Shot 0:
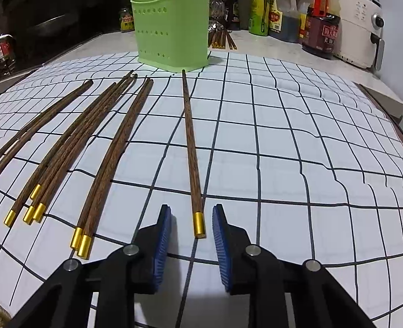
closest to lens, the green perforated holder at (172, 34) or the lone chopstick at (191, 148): The lone chopstick.
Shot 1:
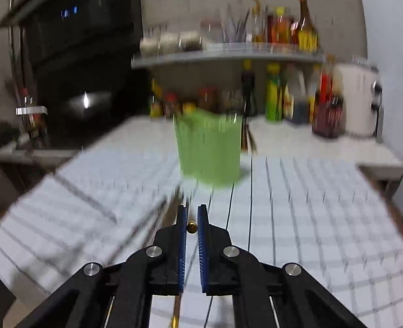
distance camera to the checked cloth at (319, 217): 12.4 inches.
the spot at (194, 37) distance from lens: 27.1 inches.
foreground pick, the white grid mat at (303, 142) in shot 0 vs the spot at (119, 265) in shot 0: The spot at (119, 265) in shot 0.
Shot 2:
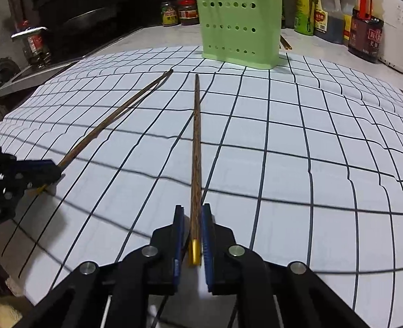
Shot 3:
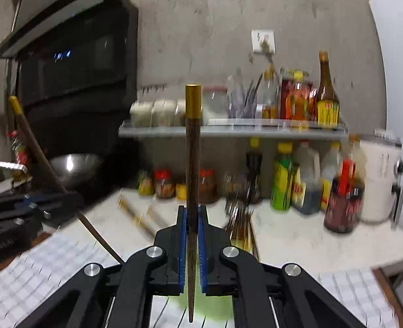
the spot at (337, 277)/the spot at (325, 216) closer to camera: The spot at (337, 277).
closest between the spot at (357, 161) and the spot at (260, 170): The spot at (357, 161).
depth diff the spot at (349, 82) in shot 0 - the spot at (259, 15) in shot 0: -7.9 inches.
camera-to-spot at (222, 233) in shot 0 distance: 3.6 inches.
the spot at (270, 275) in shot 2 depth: 2.7 inches.
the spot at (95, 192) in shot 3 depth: 30.8 inches.
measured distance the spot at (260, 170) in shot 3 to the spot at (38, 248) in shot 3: 31.2 inches.
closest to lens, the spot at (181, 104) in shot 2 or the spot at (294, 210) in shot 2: The spot at (294, 210) in shot 2.
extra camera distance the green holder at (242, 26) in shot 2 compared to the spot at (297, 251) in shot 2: 5.9 inches.
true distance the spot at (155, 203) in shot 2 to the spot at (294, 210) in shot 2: 3.9 inches.
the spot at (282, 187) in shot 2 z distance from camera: 5.5 inches.
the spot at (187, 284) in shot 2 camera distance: 4.0 inches.
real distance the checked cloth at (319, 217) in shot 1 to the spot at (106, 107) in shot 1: 35.0 inches.
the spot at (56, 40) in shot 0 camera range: 21.0 inches.
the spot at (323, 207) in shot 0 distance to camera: 5.2 inches.
